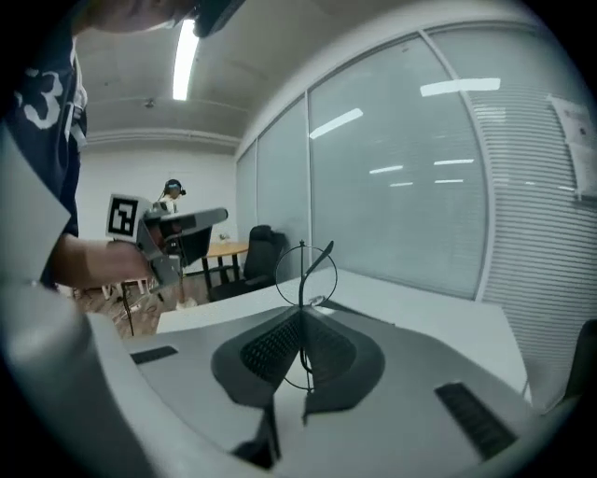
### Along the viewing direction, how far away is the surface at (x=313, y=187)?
about 106.2 cm

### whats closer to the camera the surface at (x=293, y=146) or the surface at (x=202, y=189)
the surface at (x=293, y=146)

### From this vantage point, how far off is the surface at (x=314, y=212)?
about 108.5 cm

